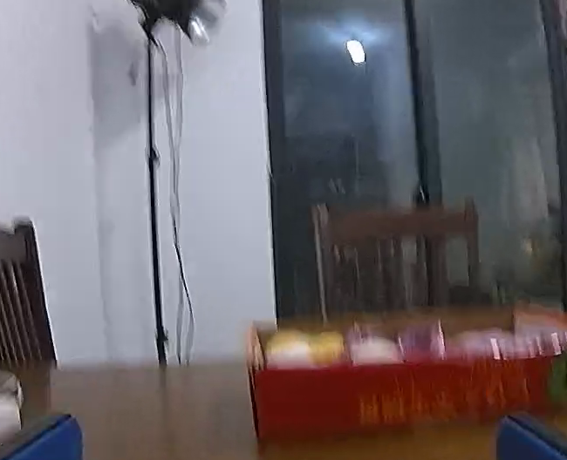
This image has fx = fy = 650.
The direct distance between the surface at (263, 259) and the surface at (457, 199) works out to 77.7 cm.
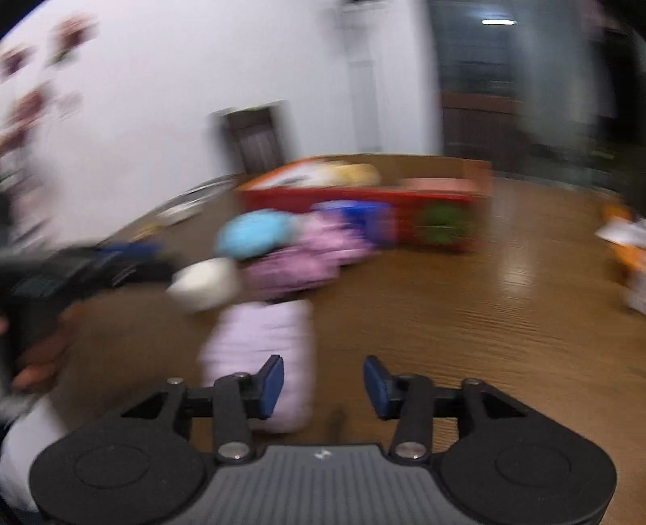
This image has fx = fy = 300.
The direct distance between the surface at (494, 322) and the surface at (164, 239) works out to 56.4 cm.
